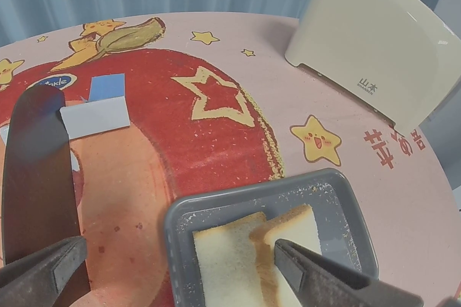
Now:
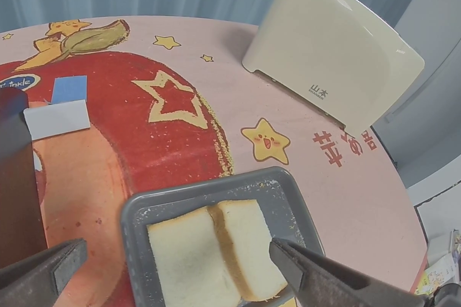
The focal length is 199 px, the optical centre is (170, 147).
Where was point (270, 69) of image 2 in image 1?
[315, 63]
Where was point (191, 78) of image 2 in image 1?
[234, 74]
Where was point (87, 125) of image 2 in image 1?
[127, 123]
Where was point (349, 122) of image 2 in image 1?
[397, 120]
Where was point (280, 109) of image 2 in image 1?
[329, 105]
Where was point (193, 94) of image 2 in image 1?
[237, 90]
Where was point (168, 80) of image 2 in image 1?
[209, 76]
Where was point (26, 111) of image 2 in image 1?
[62, 109]
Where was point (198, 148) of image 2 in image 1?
[245, 148]
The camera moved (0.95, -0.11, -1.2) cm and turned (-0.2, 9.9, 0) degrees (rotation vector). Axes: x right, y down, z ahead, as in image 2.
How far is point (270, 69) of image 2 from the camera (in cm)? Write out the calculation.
Match in image 1: (315, 63)
Lens distortion: too large to triangulate
Depth by eye: about 25.4 cm
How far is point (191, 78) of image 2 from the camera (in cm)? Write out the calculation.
Match in image 1: (234, 74)
Lens distortion: too large to triangulate
Depth by eye: about 24.1 cm
